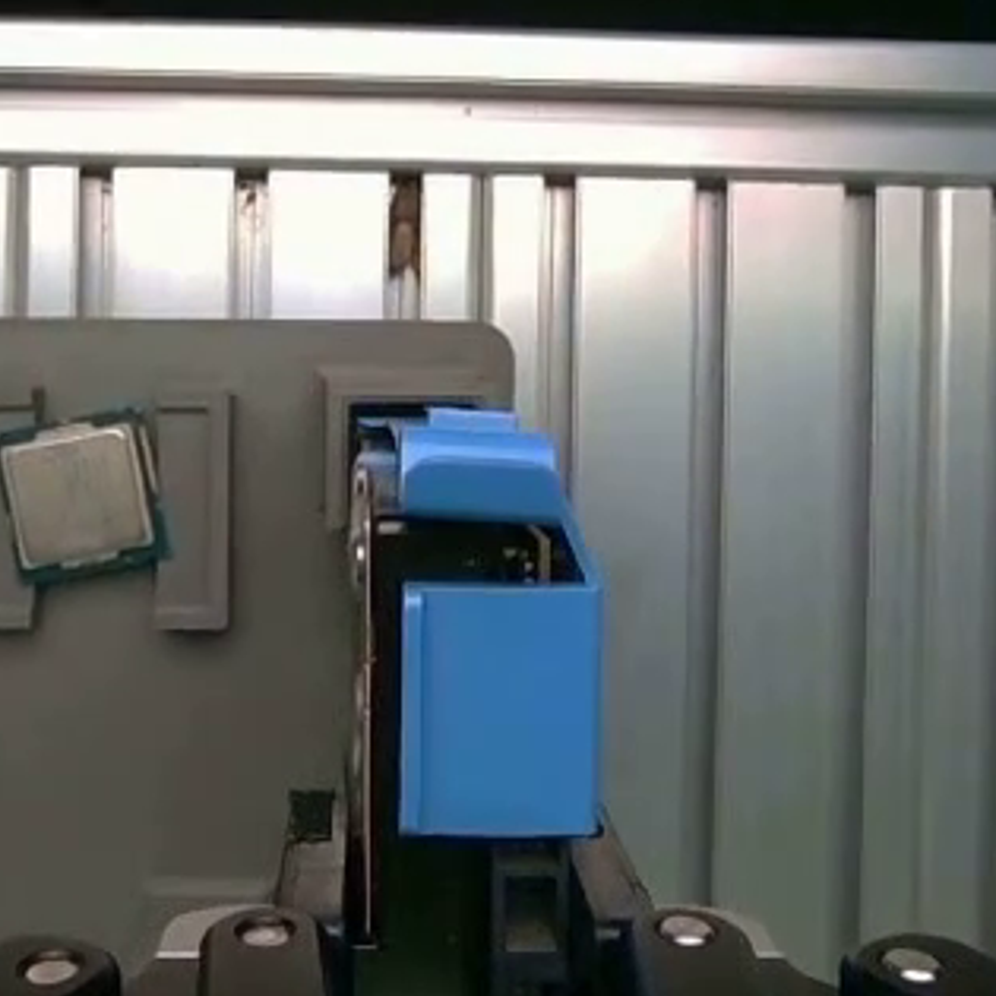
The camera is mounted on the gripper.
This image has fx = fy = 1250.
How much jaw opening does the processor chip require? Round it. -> 4 centimetres
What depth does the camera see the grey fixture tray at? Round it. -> 31 centimetres
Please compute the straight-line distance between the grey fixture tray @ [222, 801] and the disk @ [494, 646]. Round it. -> 22 centimetres
